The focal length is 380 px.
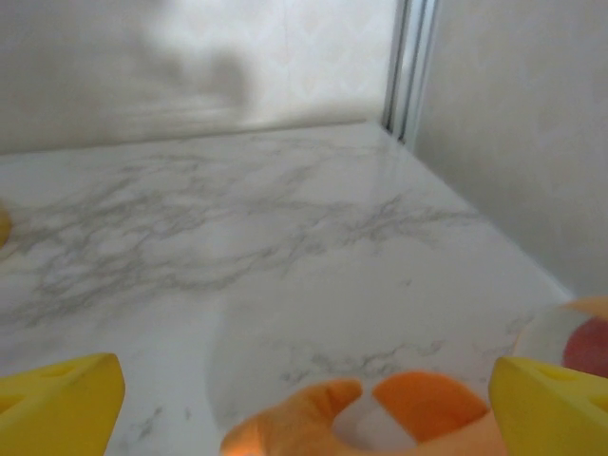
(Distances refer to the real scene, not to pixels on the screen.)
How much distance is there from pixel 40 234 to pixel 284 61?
31.4 cm

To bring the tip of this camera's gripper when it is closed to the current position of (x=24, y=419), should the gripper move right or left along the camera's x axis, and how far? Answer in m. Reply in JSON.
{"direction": "left", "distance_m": 0.048}

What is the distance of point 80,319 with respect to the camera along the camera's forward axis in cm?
23.0

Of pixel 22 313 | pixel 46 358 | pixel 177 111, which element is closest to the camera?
pixel 46 358

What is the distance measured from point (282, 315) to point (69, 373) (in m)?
0.162

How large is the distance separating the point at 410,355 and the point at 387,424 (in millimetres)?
44

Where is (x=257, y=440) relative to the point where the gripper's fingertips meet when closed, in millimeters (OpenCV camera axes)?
(-21, 55, 69)

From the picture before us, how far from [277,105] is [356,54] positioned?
0.381ft

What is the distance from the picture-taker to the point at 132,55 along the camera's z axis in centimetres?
39.8

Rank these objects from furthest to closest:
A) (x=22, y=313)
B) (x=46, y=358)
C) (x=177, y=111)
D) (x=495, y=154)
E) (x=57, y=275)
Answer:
(x=177, y=111), (x=495, y=154), (x=57, y=275), (x=22, y=313), (x=46, y=358)

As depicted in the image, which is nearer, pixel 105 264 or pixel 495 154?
pixel 105 264

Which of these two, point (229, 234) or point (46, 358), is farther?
point (229, 234)

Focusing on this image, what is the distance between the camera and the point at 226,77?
43.6 cm

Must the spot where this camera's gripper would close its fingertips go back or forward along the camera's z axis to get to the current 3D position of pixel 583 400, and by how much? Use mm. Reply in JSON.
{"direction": "back", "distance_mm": 25}

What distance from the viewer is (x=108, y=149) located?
1.389 ft

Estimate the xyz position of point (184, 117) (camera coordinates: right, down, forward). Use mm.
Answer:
(-144, -138, 450)

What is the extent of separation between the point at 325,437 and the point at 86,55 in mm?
428

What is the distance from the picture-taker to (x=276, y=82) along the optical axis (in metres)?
0.455

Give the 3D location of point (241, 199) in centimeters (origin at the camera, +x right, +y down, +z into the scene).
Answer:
(-5.7, -3.0, 34.4)

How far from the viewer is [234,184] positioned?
0.365 m

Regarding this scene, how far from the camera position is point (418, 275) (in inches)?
10.47

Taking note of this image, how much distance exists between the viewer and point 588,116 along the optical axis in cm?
27.3

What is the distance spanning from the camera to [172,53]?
40.7cm

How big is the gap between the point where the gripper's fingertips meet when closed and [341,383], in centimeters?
8.9

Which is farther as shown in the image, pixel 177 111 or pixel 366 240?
pixel 177 111

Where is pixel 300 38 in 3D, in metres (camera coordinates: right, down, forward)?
(-0.003, -0.224, 0.433)

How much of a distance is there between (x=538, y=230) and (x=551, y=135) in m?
0.083
